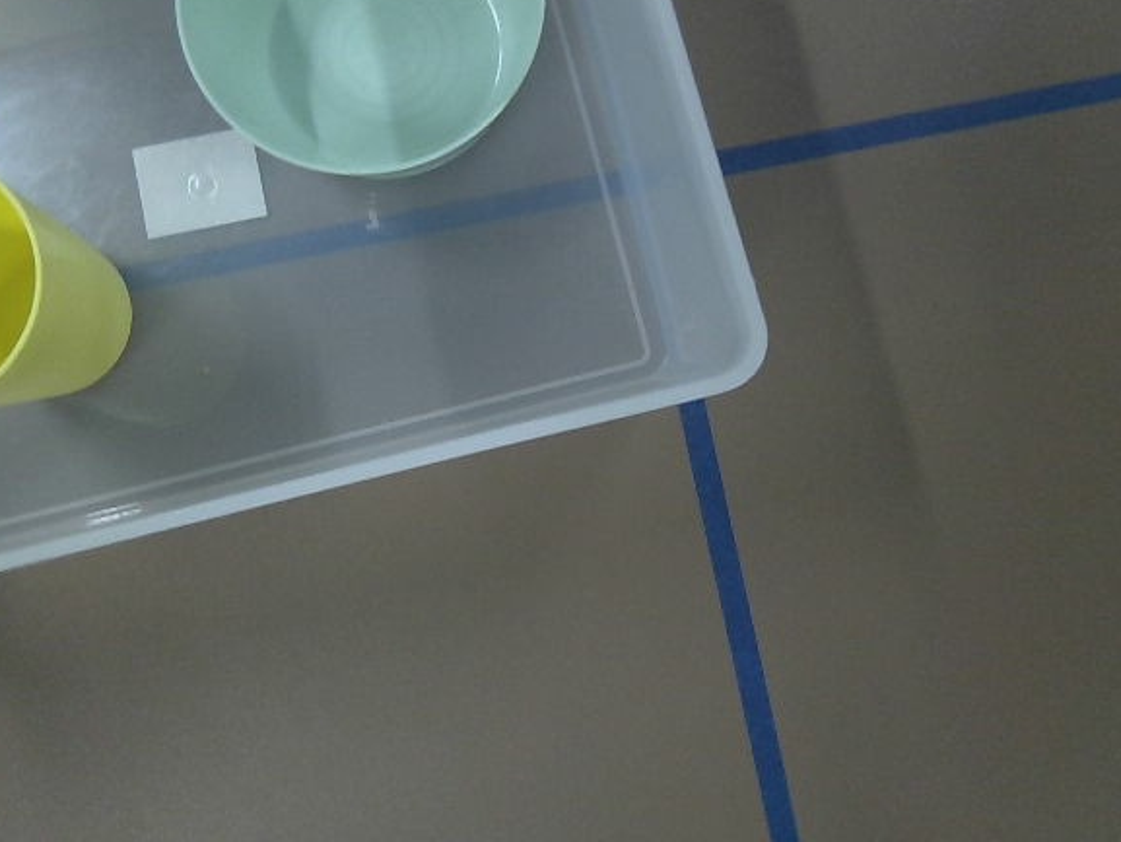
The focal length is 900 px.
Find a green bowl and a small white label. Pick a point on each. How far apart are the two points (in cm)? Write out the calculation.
Green bowl: at (362, 39), depth: about 33.4 cm
Small white label: at (197, 181), depth: about 33.2 cm
Difference in the image plane: about 8.0 cm
Depth difference = 33.4 - 33.2 = 0.2 cm
Total distance = sqrt(difference in the image plane^2 + depth difference^2) = sqrt(8.0^2 + 0.2^2) = 8.0 cm
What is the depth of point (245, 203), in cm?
33.2
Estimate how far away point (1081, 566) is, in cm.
32.4
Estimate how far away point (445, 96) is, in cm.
33.3
